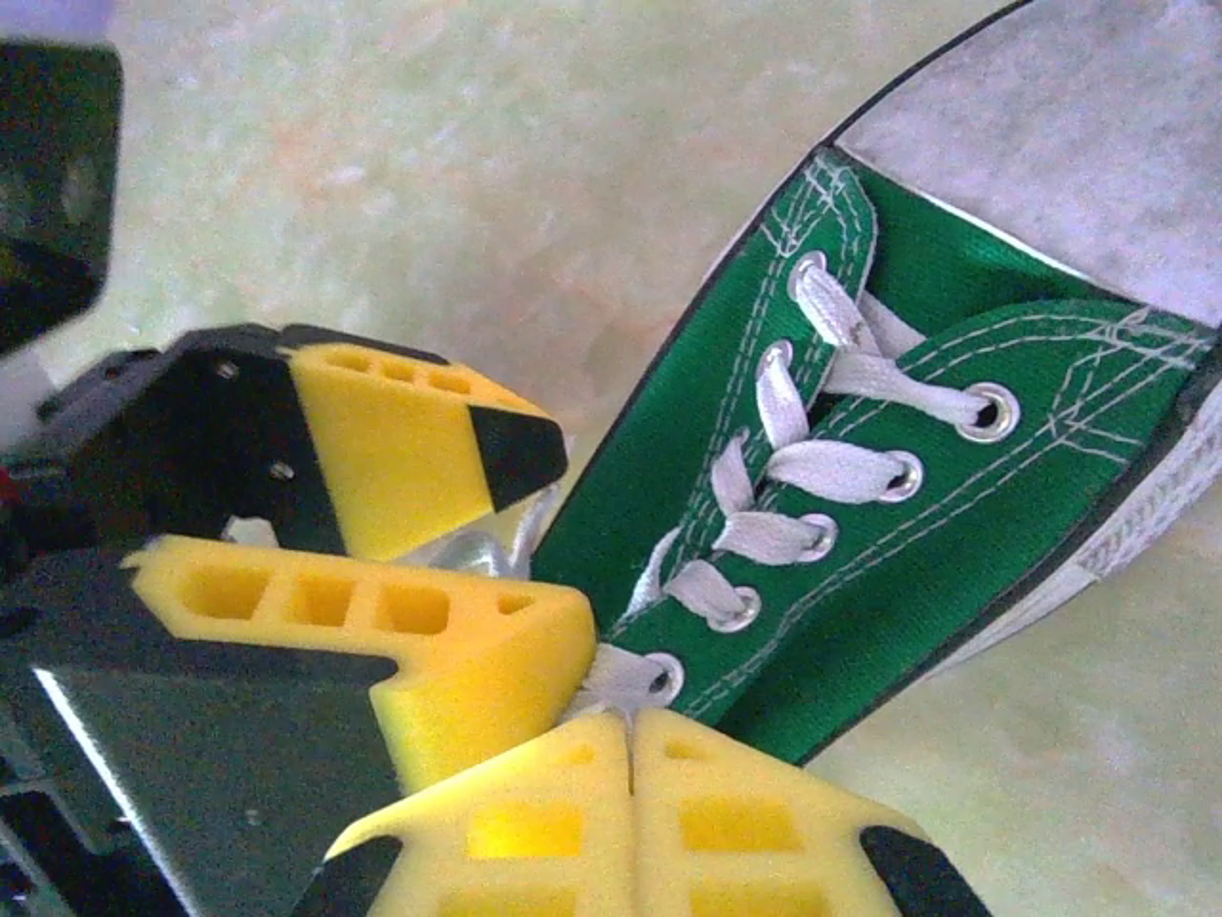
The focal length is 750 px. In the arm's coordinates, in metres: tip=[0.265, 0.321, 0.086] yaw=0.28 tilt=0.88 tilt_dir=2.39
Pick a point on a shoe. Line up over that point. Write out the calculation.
Shoe: at (930, 402)
Going straight down, the gripper lands at: (752, 730)
Gap right in the image ≈ 0.037 m
Gap up in the image ≈ 0.048 m
Image right, in the arm's axes = (cos(yaw), sin(yaw)) = (cos(0.28), sin(0.28)) = (0.961, 0.276)
Image up, in the arm's axes = (-sin(yaw), cos(yaw)) = (-0.276, 0.961)
Move = gap right · image right + gap up · image up = 0.037 · (0.961, 0.276) + 0.048 · (-0.276, 0.961) = (0.022, 0.056) m
New position = tip + move = (0.265, 0.321) + (0.022, 0.056) = (0.287, 0.377) m
Length of the move = √(0.022² + 0.056²) = 0.060 m
Lined up to begin with (within 0.02 m)? 0.060 ≥ 0.02, so no
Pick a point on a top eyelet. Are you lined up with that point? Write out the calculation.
Top eyelet: at (999, 419)
Going straight down, the gripper lands at: (752, 730)
Gap right in the image ≈ 0.045 m
Gap up in the image ≈ 0.045 m
Image right, in the arm's axes = (cos(yaw), sin(yaw)) = (cos(0.28), sin(0.28)) = (0.961, 0.276)
Image up, in the arm's axes = (-sin(yaw), cos(yaw)) = (-0.276, 0.961)
Move = gap right · image right + gap up · image up = 0.045 · (0.961, 0.276) + 0.045 · (-0.276, 0.961) = (0.031, 0.056) m
New position = tip + move = (0.265, 0.321) + (0.031, 0.056) = (0.296, 0.377) m
Length of the move = √(0.031² + 0.056²) = 0.064 m
Lined up (within 0.02 m)? 0.064 ≥ 0.02, so no
